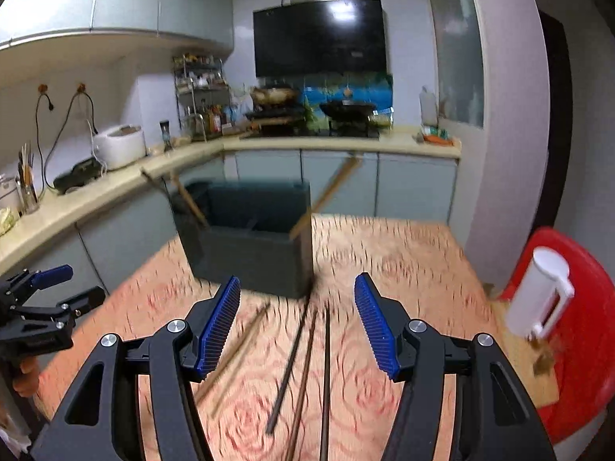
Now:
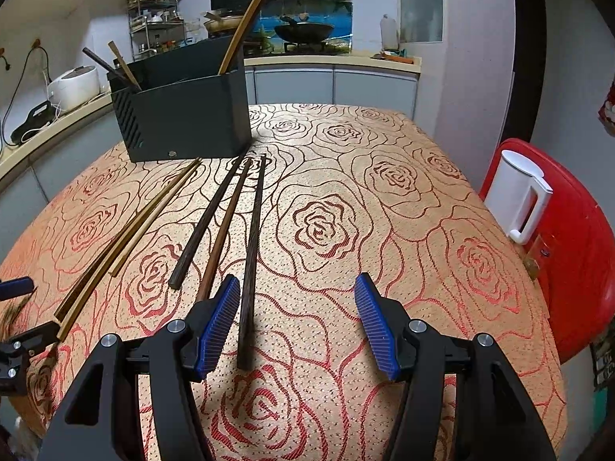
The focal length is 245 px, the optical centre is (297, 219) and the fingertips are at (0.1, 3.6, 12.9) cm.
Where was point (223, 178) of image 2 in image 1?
[294, 330]
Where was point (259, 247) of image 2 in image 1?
[330, 406]
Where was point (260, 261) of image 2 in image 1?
[331, 418]
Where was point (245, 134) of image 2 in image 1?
[309, 276]
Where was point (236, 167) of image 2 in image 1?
[303, 317]
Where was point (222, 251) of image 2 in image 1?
[302, 408]
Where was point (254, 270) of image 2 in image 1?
[328, 425]
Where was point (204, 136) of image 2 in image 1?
[271, 277]
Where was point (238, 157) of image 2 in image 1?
[303, 301]
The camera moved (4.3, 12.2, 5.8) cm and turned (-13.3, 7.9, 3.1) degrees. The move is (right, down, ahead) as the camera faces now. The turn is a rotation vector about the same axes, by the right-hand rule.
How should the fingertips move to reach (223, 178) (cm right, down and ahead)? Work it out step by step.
Match in image 1: (294, 330)
Lens distortion: too large to triangulate
Estimated depth ≈ 26.7 cm
Right of the camera ≈ -8.4 cm
Down from the camera ≈ -4.6 cm
From the fingertips = (right, down, depth) − fingertips = (-8.4, -4.6, 26.7) − (0.1, 3.6, 12.9) = (-8.5, -8.2, 13.8) cm
Is that point where the fingertips would close? no
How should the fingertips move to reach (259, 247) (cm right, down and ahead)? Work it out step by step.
Match in image 1: (330, 406)
Lens distortion: too large to triangulate
Estimated depth ≈ 18.5 cm
Right of the camera = (x − centre x) × depth / focal length = (259 − 297) × 18.5 / 245 = -2.9 cm
Down from the camera = (y − centre y) × depth / focal length = (247 − 219) × 18.5 / 245 = 2.1 cm
From the fingertips = (right, down, depth) − fingertips = (-2.9, 2.1, 18.5) − (0.1, 3.6, 12.9) = (-3.0, -1.5, 5.6) cm
Is that point where the fingertips would close? no
